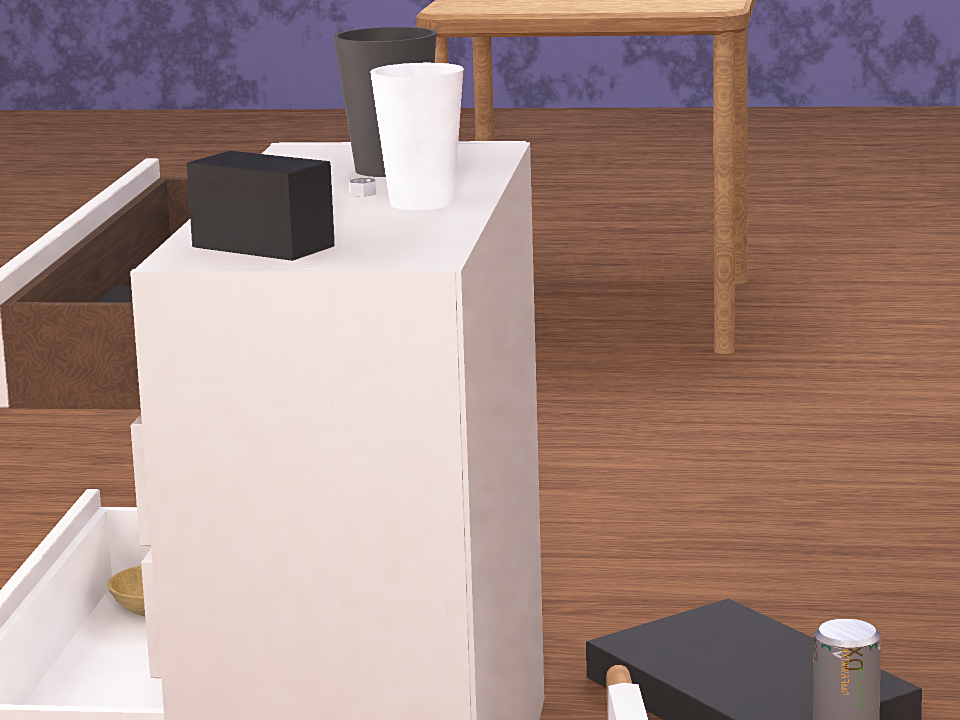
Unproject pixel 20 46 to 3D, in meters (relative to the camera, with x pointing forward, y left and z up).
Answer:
(5.117, 1.024, 0.698)

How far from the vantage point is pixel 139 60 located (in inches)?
200.13

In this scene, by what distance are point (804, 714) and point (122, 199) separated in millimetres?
705

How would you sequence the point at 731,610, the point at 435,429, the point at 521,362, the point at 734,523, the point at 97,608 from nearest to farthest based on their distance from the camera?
the point at 435,429
the point at 521,362
the point at 97,608
the point at 731,610
the point at 734,523

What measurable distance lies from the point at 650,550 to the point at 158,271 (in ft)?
3.275

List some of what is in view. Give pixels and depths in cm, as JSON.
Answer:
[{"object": "cup", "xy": [419, 131], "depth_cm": 165.1}, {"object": "nut", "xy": [362, 187], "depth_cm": 172.2}]

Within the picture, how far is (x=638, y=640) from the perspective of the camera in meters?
2.079

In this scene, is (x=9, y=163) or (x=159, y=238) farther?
(x=9, y=163)

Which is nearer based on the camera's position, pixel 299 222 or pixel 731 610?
pixel 299 222

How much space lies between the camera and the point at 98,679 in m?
1.852

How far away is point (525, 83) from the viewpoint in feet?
16.287

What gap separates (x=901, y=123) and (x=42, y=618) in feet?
10.288

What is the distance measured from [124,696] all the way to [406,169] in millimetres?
490

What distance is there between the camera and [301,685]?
158.6 centimetres

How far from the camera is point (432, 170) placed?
1.664m

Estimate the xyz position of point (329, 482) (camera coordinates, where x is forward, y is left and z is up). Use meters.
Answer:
(1.541, 0.101, -0.082)

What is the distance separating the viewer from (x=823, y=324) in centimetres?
322.1

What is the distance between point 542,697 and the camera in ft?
6.679
